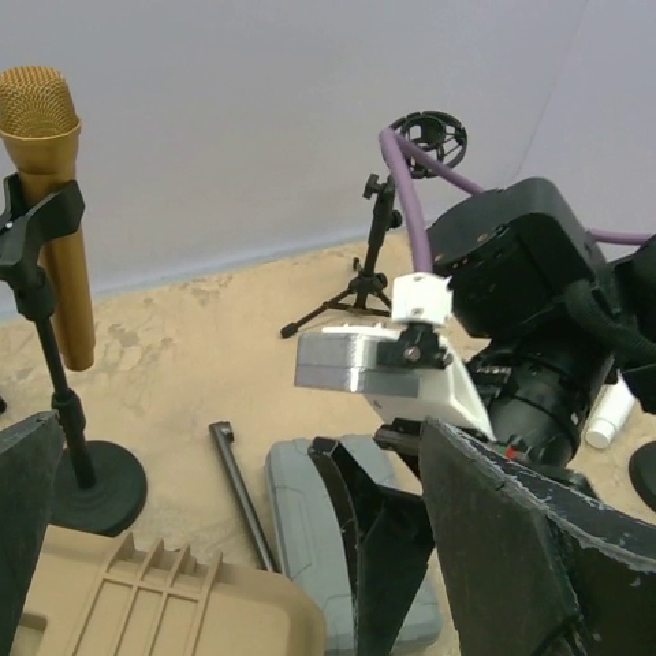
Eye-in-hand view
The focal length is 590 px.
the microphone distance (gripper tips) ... 27.2 cm.
